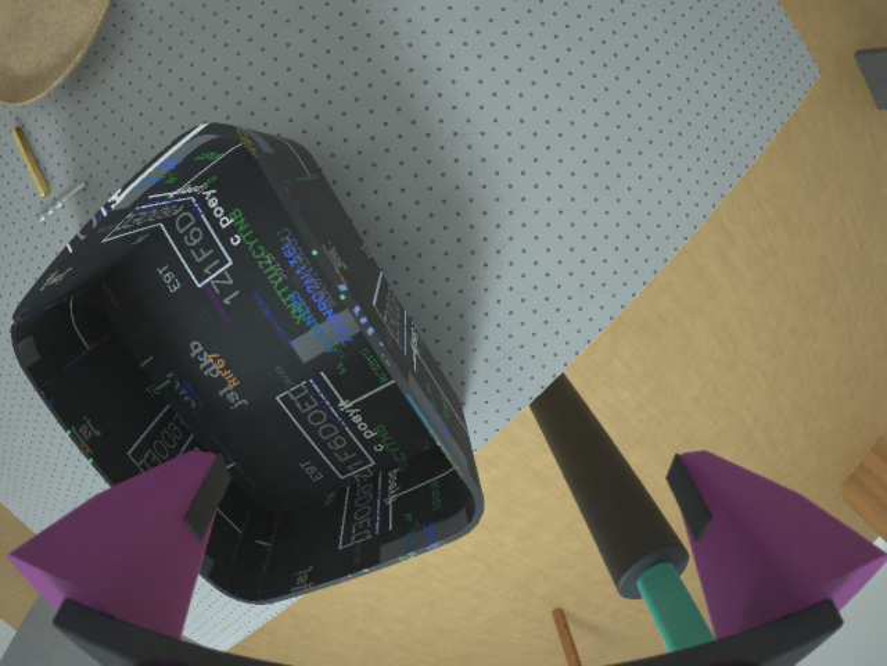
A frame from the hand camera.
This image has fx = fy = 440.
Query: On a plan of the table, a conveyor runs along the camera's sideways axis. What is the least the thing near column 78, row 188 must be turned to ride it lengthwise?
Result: 18°
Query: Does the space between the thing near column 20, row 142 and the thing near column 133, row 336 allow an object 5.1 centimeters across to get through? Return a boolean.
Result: True
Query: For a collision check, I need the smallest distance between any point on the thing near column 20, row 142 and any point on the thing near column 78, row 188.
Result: 0.9 centimeters
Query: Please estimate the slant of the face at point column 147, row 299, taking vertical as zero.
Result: 90°
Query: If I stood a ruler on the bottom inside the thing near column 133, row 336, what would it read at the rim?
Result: 9.5 centimeters
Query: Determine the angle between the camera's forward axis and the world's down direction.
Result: 21°
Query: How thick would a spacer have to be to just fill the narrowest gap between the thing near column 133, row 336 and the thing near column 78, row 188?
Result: 5.9 centimeters
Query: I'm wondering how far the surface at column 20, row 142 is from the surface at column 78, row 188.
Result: 8.0 centimeters
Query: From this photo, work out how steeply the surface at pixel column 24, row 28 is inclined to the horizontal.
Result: 0°
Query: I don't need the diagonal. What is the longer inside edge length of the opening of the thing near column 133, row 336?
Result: 24.1 centimeters
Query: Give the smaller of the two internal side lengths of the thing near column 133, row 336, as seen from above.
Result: 19.4 centimeters
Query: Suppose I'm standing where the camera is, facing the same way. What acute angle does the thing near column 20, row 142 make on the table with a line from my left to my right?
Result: 60°
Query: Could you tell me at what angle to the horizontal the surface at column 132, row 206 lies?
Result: 90°
